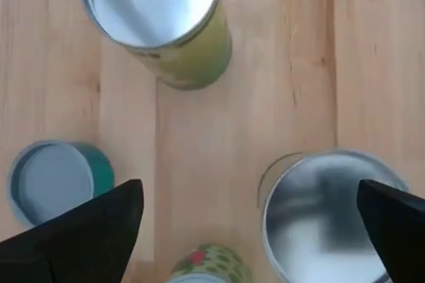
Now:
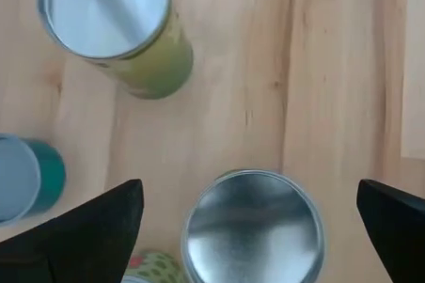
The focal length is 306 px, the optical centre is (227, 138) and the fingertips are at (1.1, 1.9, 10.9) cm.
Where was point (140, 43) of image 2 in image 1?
[192, 28]
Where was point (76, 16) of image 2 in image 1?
[121, 5]
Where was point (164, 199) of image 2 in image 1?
[216, 192]
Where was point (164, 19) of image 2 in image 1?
[215, 0]
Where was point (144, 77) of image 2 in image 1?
[190, 67]
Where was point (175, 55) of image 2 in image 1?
[219, 41]
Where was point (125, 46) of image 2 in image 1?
[176, 33]
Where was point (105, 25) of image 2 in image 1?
[153, 13]
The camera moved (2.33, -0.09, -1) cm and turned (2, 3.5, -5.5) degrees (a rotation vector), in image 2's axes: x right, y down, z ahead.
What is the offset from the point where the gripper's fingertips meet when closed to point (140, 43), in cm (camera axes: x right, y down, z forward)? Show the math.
Same point in image 1: (192, 28)
Lens distortion: small
Corrected for the turn = (192, 28) rotated by (-2, -3.5, 5.5) degrees = (184, 35)
Disparity in x = 184 - 140 = 44 px
Pixels from centre = 184 - 227 = -43 px
Depth = (focal length * move right - pixels from centre * move ahead) / disparity = (306 * 2.33 - (-43) * (-1)) / 44 = (712.98 - 43) / 44 = 669.98 / 44 = 15.2 cm
Right of the camera = (x - centre x) * depth / focal length = (140 - 227) * 15.2 / 306 = -4.3 cm
Down from the camera = (y - centre y) * depth / focal length = (43 - 138) * 15.2 / 306 = -4.7 cm
Offset = (right, down, depth) - fingertips = (-4.3, -4.7, 15.2) - (1.1, 1.9, 10.9) = (-5.4, -6.6, 4.3) cm
Would the fingertips close on that exact spot? no
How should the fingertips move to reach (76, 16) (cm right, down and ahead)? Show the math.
Same point in image 1: (121, 5)
Lens distortion: small
Corrected for the turn = (121, 5) rotated by (-2, -3.5, 5.5) degrees = (114, 4)
Disparity in x = 114 - 76 = 38 px
Pixels from centre = 114 - 227 = -113 px
Depth = (focal length * move right - pixels from centre * move ahead) / disparity = (306 * 2.33 - (-113) * (-1)) / 38 = (712.98 - 113) / 38 = 599.98 / 38 = 15.8 cm
Right of the camera = (x - centre x) * depth / focal length = (76 - 227) * 15.8 / 306 = -7.8 cm
Down from the camera = (y - centre y) * depth / focal length = (16 - 138) * 15.8 / 306 = -6.3 cm
Offset = (right, down, depth) - fingertips = (-7.8, -6.3, 15.8) - (1.1, 1.9, 10.9) = (-8.9, -8.2, 4.9) cm
Would the fingertips close on that exact spot? no
